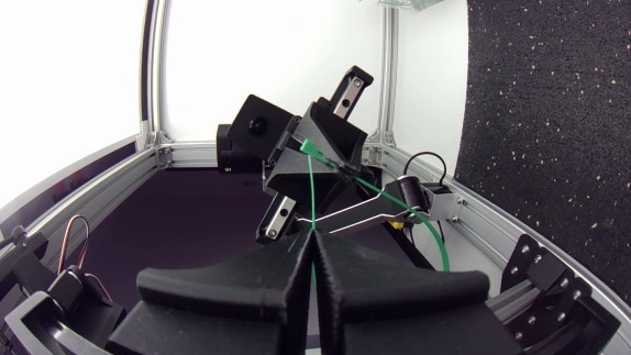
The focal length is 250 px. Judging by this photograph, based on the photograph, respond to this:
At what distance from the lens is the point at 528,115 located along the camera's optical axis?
0.273 meters

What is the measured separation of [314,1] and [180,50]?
445 millimetres

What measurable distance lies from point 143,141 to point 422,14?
0.887 m

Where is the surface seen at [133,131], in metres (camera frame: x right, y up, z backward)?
(-0.532, 0.130, -0.581)

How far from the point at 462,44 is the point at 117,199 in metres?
0.851

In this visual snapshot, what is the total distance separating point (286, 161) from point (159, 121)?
70.5 centimetres

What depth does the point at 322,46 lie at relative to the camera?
2.288 ft

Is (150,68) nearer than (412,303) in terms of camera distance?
No

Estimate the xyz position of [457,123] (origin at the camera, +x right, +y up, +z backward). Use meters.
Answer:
(0.308, 0.114, -0.470)

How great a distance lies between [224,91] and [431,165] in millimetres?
623

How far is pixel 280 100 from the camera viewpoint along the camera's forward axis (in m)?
0.736

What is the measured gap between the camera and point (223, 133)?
242 mm

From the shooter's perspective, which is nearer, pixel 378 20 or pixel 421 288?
pixel 421 288

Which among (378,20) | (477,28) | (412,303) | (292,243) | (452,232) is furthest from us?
(378,20)

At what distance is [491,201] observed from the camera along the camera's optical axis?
0.365m

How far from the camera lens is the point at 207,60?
650 mm

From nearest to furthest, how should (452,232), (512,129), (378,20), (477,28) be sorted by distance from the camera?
(512,129) → (477,28) → (452,232) → (378,20)

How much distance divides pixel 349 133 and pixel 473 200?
34.2 centimetres

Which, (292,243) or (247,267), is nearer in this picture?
(247,267)

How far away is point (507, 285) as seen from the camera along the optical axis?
0.910 feet

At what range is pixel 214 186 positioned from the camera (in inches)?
98.01

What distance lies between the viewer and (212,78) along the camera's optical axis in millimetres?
673

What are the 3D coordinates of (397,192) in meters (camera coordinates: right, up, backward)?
(0.148, -0.028, -0.435)
